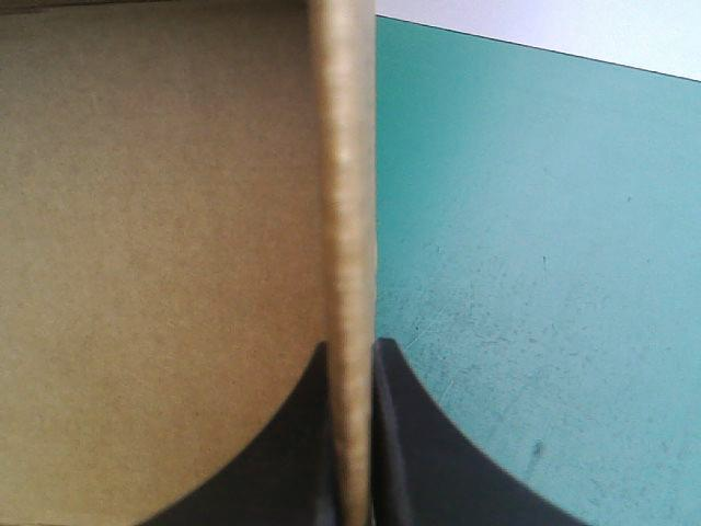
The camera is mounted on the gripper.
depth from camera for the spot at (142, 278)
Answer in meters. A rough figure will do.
0.18
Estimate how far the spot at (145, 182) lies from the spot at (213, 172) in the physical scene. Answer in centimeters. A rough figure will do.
2
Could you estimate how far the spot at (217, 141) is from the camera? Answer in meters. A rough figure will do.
0.17
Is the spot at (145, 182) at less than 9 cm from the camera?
No
